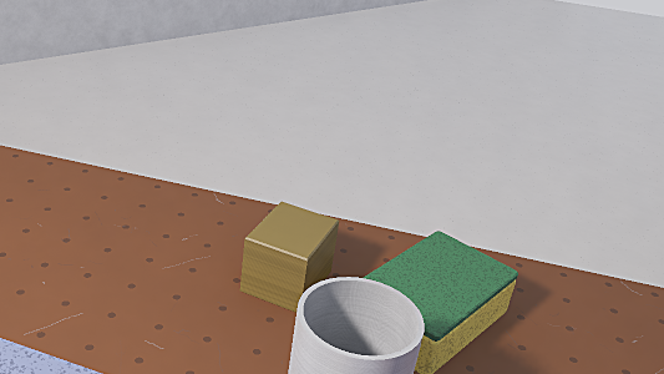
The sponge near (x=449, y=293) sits 21.9 in from the camera.
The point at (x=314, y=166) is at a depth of 98.2 in.
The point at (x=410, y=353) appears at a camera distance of 15.9 in.
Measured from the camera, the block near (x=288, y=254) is 21.7 in away.
